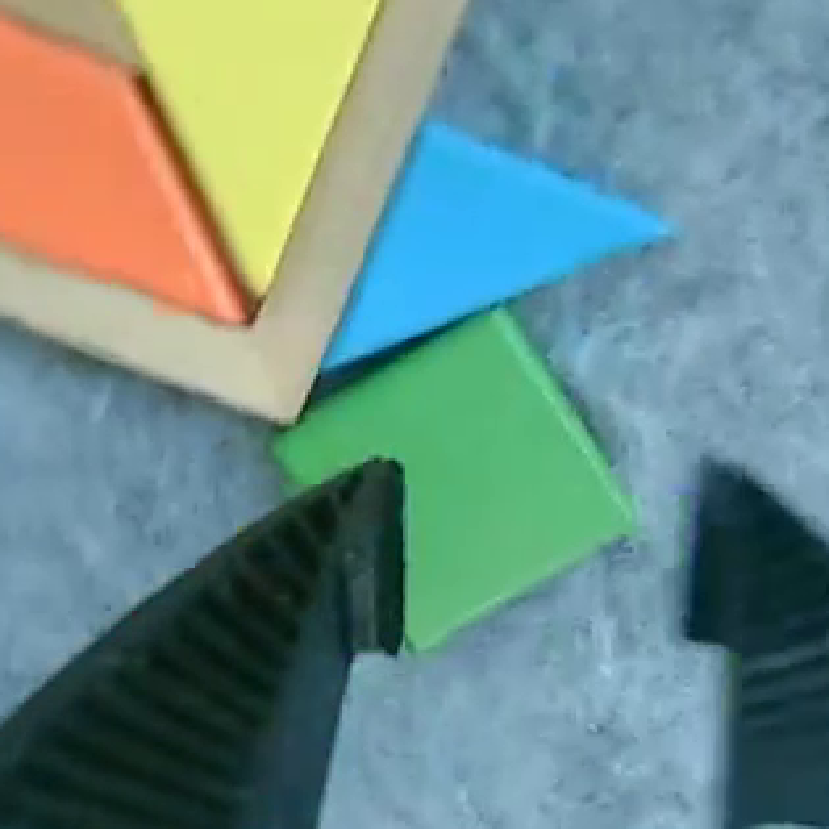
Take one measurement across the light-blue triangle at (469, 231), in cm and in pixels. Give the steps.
True size ≈ 2.4 cm
Edges: (426, 126), (498, 302)
Size in pixels = √((498 − 426)² + (302 − 126)²) = 190 px
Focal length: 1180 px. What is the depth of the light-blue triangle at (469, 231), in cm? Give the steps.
Depth = focal length × true size ÷ size in pixels = 1180 × 2.4 ÷ 190 = 14.9 cm
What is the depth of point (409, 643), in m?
0.158
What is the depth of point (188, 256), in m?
0.146
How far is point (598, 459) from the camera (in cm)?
15.5
